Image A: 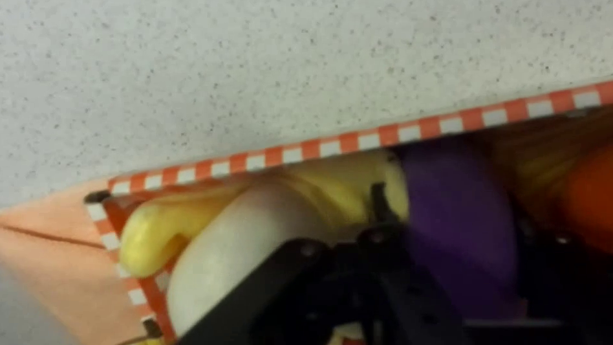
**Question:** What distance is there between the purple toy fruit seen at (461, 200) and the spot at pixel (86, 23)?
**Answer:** Somewhere around 0.193 meters.

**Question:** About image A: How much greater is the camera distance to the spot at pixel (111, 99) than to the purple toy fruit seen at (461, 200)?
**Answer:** About 0.103 meters.

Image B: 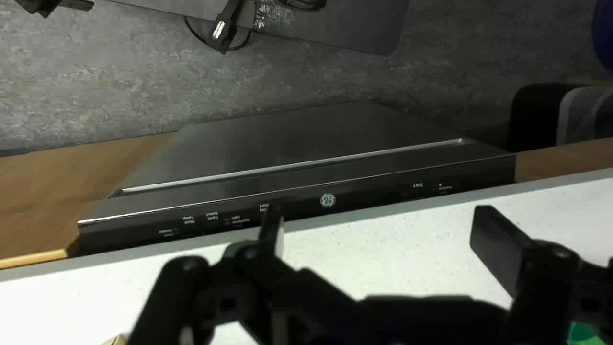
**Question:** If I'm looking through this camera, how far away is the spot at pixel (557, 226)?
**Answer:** Roughly 0.467 meters.

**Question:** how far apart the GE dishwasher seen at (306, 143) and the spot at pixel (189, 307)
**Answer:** My estimate is 0.601 meters.

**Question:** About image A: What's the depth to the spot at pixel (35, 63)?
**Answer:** It's about 0.247 meters away.

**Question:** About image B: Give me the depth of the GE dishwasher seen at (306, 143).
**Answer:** 0.684 meters from the camera.

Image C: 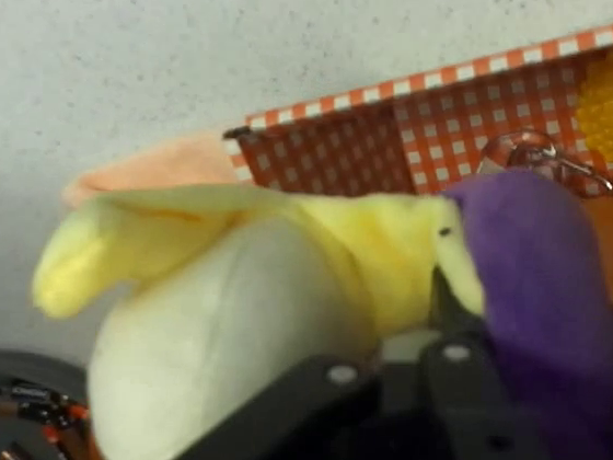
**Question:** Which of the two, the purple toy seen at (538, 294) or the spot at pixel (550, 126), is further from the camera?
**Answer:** The spot at pixel (550, 126).

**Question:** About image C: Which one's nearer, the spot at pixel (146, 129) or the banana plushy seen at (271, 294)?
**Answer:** That would be the banana plushy seen at (271, 294).

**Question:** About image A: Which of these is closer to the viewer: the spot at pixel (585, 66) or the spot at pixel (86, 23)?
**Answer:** The spot at pixel (585, 66), it seems.

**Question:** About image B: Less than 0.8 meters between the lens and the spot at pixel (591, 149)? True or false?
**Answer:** true

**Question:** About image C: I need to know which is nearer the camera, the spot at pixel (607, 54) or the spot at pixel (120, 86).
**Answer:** The spot at pixel (607, 54) sits closer.

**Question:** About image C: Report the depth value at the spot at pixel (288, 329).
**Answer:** Somewhere near 0.156 meters.

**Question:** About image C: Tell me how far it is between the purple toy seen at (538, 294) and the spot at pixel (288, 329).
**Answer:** ~0.048 meters

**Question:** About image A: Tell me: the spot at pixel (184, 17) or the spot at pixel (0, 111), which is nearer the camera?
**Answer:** The spot at pixel (184, 17) is closer to the camera.

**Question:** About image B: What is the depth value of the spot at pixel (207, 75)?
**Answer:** Estimated at 1.148 meters.

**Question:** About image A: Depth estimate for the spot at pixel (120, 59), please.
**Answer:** It's 0.236 meters away.

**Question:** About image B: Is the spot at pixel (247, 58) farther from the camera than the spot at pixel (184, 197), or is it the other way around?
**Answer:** The farther one is the spot at pixel (247, 58).

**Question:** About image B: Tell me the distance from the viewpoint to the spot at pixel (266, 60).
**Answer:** Somewhere near 1.162 meters.

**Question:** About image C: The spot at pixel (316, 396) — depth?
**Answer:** That's 0.115 meters.

